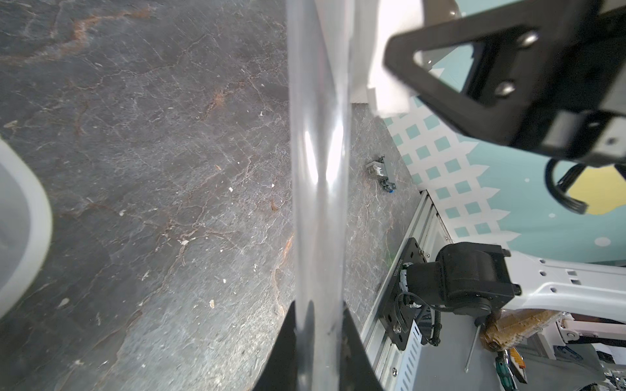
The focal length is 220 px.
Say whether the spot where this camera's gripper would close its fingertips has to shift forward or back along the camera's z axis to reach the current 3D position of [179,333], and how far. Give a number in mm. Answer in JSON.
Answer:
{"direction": "forward", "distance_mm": 69}

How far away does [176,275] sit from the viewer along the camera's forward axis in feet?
0.571

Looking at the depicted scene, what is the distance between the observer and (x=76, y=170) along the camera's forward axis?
0.154m

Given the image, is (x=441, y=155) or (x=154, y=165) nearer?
(x=154, y=165)

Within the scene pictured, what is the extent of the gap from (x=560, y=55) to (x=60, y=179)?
0.293 metres

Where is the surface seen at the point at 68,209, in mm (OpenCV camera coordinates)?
(-165, 13, 145)

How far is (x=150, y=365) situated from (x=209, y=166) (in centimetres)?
15.2

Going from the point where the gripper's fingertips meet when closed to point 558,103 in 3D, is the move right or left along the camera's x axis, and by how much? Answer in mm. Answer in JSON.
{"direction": "right", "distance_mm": 115}

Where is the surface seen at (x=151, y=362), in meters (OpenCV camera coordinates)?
(-0.113, 0.111, 0.150)

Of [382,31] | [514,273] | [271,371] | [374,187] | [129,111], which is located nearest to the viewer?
[271,371]

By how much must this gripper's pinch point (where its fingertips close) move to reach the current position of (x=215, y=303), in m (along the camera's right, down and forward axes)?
(-0.086, 0.041, 0.092)

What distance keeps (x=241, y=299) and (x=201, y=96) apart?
201 mm

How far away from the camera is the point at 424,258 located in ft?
1.505

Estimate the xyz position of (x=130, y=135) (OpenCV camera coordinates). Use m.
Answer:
(-0.154, -0.042, 0.182)

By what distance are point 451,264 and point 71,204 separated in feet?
1.339

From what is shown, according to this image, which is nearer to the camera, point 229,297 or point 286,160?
point 229,297

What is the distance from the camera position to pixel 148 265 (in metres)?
0.165

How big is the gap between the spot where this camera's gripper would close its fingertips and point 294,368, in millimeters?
31

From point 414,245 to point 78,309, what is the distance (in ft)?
1.551

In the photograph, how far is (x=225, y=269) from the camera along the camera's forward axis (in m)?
0.200

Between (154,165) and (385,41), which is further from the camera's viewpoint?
(154,165)

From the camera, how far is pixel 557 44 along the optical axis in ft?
0.323

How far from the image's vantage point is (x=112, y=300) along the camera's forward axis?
14.7cm

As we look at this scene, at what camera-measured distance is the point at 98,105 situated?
17.3 centimetres

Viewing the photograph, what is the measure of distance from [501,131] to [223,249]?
0.720 ft

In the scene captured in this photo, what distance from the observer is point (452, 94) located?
4.65 inches

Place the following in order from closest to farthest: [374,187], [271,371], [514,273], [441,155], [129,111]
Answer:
1. [271,371]
2. [129,111]
3. [514,273]
4. [374,187]
5. [441,155]
